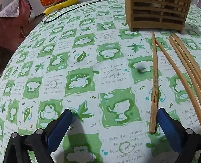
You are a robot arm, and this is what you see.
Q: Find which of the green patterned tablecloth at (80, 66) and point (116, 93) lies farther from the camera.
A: The green patterned tablecloth at (80, 66), it's more distant.
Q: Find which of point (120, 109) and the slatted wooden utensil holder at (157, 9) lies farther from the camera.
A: The slatted wooden utensil holder at (157, 9), it's more distant.
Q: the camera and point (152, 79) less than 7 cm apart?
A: No
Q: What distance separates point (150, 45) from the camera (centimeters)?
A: Looks like 16.4 cm.
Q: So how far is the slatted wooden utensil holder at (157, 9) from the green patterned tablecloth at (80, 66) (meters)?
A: roughly 0.185 m
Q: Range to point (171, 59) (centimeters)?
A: It's roughly 13.7 cm from the lens.
